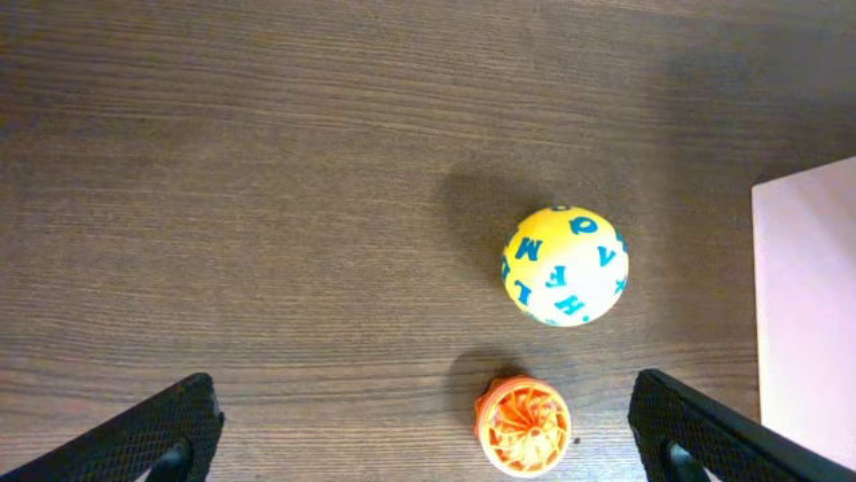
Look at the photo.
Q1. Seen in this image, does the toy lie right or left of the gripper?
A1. right

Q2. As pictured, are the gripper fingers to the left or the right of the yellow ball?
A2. left

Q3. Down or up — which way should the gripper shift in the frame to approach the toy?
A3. down

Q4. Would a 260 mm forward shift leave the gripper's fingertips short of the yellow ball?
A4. No.

